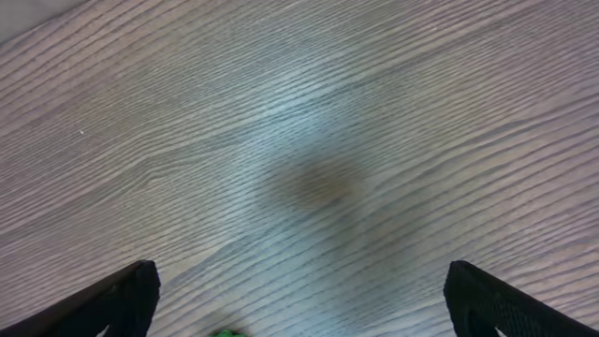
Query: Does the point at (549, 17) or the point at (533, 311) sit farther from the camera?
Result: The point at (549, 17)
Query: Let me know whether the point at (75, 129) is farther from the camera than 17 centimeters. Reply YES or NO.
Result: YES
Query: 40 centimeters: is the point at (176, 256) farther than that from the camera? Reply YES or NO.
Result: NO
